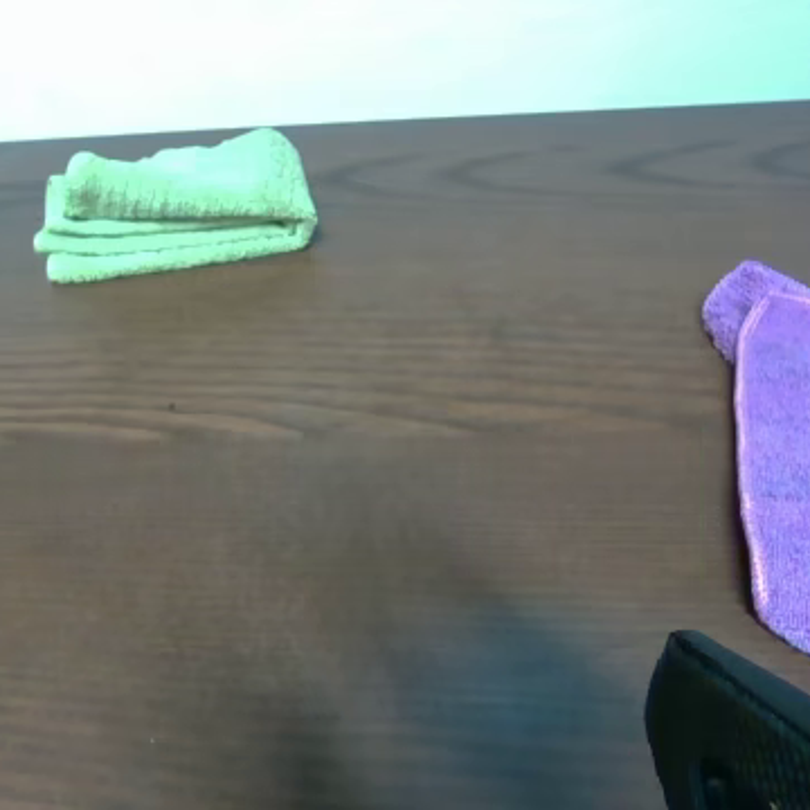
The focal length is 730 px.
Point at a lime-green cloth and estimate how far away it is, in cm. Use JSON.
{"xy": [196, 205], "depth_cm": 41.9}
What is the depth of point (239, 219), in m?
0.427
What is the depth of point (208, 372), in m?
0.361
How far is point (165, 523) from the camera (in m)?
0.294
